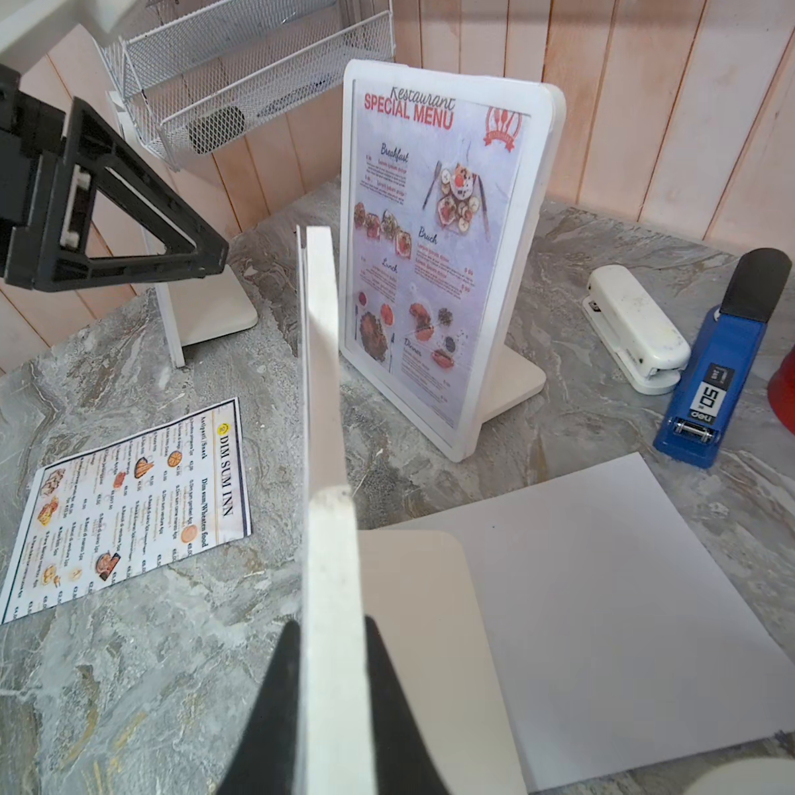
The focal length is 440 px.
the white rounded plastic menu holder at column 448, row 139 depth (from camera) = 246 mm
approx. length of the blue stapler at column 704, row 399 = 154 mm
